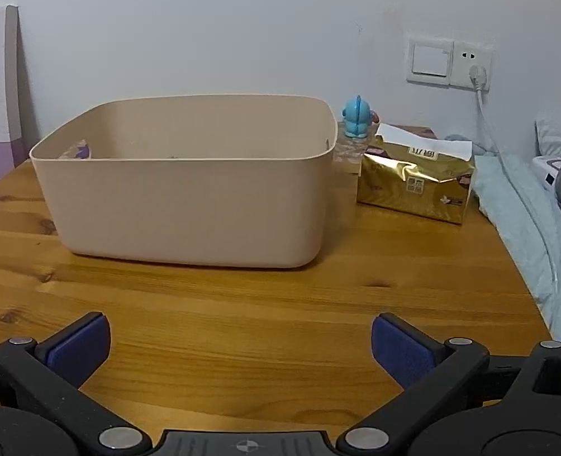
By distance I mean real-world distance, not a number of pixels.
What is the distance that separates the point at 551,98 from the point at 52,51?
105.3 cm

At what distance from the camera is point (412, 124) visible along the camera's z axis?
0.773m

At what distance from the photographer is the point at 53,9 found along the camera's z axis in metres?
0.675

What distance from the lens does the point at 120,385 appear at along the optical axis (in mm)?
277

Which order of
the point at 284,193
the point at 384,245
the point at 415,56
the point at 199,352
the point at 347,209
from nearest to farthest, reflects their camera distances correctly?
1. the point at 199,352
2. the point at 284,193
3. the point at 384,245
4. the point at 347,209
5. the point at 415,56

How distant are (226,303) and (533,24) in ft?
2.523

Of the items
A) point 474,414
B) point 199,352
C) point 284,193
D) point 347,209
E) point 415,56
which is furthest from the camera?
point 415,56

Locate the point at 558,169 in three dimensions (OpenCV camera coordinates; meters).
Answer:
(0.435, -0.087, 0.540)

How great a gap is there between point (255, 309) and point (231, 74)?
0.537 meters

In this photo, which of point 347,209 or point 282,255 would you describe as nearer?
point 282,255

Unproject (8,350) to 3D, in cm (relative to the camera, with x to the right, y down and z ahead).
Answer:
(-6.1, 2.9, 7.7)

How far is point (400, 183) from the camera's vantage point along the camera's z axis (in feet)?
1.529

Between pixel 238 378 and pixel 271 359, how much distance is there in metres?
0.030

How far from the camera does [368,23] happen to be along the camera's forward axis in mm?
678

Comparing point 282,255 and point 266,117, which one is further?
point 266,117

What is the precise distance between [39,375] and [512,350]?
0.347m

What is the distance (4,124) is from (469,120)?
956 millimetres

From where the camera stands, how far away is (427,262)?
0.408m

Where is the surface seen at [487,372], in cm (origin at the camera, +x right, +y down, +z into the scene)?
(4.8, 3.3, 8.3)

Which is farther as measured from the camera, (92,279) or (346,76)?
(346,76)

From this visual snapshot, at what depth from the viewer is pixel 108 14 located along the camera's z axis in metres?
0.687

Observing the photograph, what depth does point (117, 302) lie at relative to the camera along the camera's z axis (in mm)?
355

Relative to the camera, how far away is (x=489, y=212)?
479 millimetres
